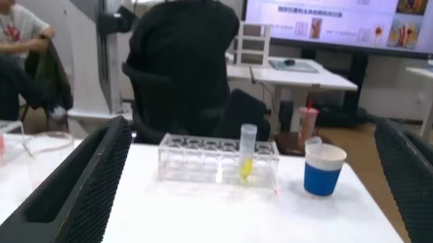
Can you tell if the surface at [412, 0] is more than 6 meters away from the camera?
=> No.
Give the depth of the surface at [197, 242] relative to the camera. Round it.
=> ~0.5 meters.
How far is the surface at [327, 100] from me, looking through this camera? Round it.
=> ~3.4 meters.
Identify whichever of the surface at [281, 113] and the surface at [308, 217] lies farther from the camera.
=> The surface at [281, 113].
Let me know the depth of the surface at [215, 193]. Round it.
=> ~0.6 meters.
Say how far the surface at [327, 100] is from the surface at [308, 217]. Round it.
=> ~3.1 meters.
